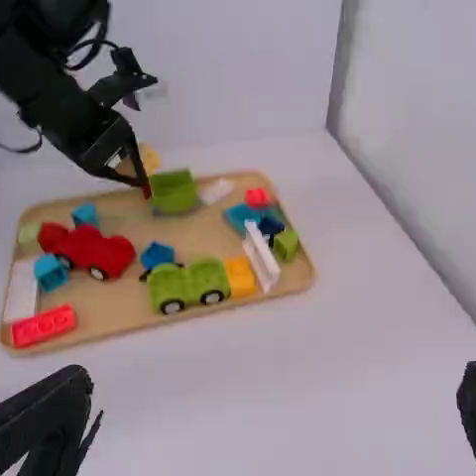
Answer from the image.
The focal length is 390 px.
Q1. For alignment with the orange block, is a left correction of the hand required?
a. No
b. Yes
A1. b

Q2. Tell me the along-axis distance from the gripper's tips to the orange block.
a. 35.6 centimeters
b. 83.9 centimeters
c. 54.6 centimeters
A2. a

Q3. For the next grasp on the wooden tray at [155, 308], shift left or shift right?
a. right
b. left
A3. b

Q4. From the tips of the fingers, how far forward along the approach axis is the wooden tray?
a. 30.5 centimeters
b. 14.2 centimeters
A4. a

